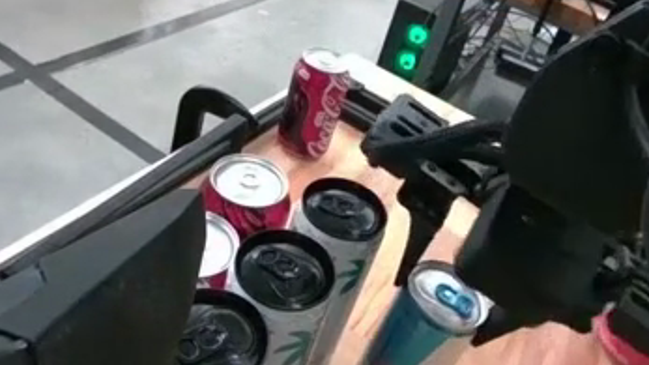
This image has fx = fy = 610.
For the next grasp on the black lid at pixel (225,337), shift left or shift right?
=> Left
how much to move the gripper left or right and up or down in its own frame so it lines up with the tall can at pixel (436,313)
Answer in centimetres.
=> Right 3.8 centimetres, down 17.1 centimetres
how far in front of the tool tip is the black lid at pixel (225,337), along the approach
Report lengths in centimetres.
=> 12.7 centimetres
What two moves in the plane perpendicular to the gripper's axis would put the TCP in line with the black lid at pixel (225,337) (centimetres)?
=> Left 6.8 centimetres, down 13.6 centimetres
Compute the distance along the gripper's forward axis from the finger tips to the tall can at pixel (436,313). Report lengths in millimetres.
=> 190 millimetres
